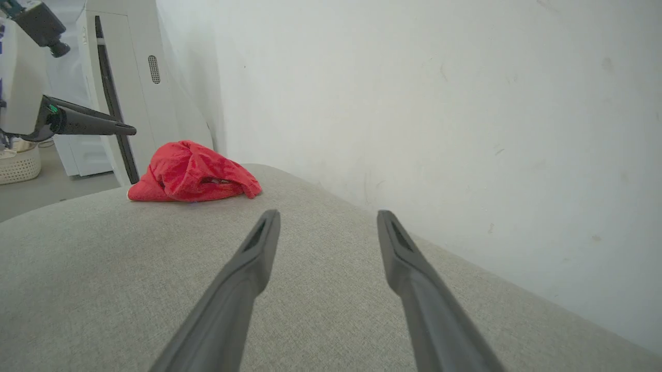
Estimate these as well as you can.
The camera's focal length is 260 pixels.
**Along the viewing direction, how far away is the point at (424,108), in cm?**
It's roughly 44.9 cm from the lens.

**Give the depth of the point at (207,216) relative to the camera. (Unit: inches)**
13.7 in or so.

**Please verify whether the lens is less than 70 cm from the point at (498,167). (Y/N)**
Y.

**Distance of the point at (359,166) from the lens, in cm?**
It's 59.6 cm away.

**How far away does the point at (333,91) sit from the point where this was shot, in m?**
0.587 m from the camera.

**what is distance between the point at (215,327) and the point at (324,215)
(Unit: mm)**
Estimated: 323 mm.

